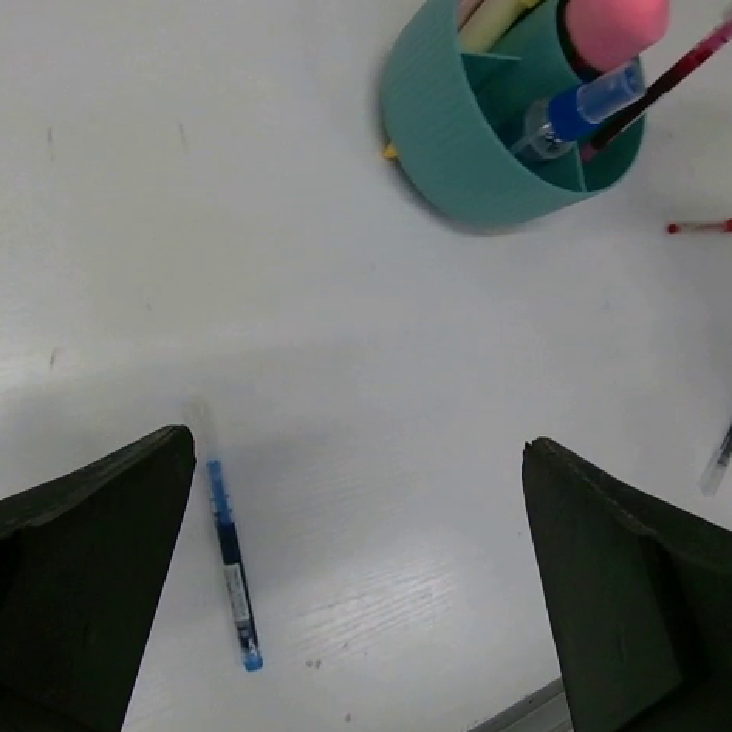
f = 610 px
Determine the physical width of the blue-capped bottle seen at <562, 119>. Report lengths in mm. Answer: 23 mm wide.
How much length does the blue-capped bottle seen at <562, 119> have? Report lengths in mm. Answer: It comes to about 72 mm.
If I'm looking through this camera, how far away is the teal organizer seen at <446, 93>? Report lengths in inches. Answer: Somewhere near 12.4 in.
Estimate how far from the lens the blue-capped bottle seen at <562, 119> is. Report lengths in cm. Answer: 29.1 cm or so.
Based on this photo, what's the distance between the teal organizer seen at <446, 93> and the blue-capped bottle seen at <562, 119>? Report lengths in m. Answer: My estimate is 0.063 m.
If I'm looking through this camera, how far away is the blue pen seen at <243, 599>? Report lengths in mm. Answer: Around 316 mm.
